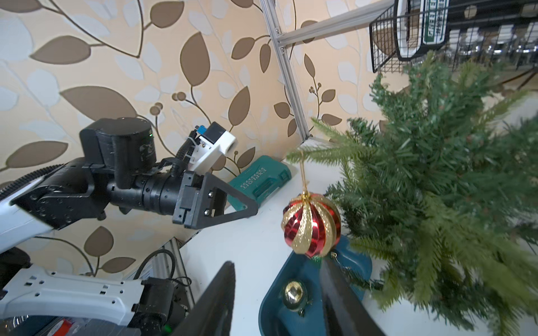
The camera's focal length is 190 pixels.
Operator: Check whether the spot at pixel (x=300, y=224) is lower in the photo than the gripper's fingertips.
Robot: no
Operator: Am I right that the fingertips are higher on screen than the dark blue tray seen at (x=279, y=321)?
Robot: yes
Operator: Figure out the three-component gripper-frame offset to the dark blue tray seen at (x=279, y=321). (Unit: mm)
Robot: right 11 millimeters / down 393 millimeters / forward 168 millimeters
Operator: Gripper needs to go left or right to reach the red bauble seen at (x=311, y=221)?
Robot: right
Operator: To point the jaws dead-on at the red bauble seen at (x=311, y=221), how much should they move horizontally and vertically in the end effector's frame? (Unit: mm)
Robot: right 44 millimeters / down 70 millimeters
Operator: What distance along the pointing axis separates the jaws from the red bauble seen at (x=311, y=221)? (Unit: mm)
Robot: about 113 millimeters
